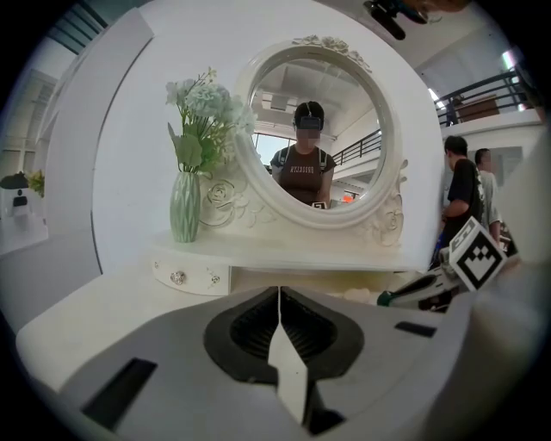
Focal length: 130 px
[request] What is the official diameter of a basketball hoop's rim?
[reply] 18 inches (about 46 cm)
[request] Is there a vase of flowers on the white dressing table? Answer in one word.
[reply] Yes
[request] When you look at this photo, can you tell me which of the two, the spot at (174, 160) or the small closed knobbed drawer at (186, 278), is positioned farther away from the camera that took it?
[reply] The spot at (174, 160) is more distant.
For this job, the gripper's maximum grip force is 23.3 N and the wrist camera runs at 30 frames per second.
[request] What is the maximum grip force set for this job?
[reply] The maximum grip force is 23.3 N.
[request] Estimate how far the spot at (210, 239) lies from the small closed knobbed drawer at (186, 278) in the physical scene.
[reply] Close to 89 mm.
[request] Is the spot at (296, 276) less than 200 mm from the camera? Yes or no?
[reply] No
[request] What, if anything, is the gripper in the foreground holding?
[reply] Nothing that can be seen
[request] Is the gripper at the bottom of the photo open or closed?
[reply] Closed or nearly closed
